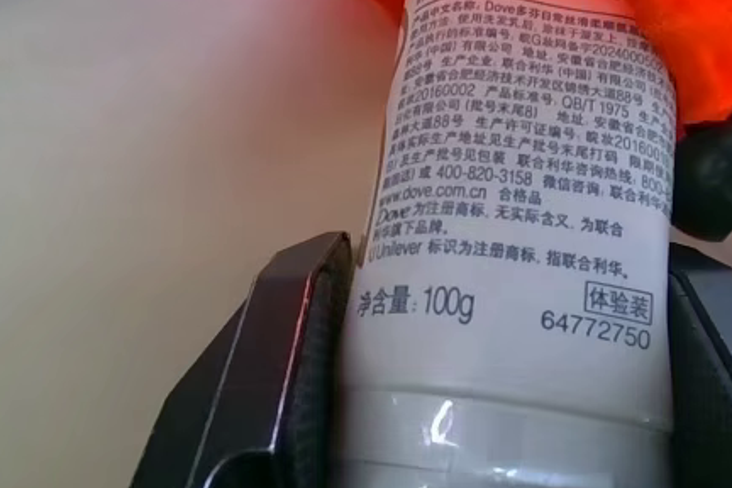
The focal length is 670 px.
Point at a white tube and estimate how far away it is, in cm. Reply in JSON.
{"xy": [507, 414], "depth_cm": 6.6}
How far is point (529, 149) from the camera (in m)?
0.078
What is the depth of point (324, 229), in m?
0.106
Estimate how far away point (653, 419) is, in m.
0.069
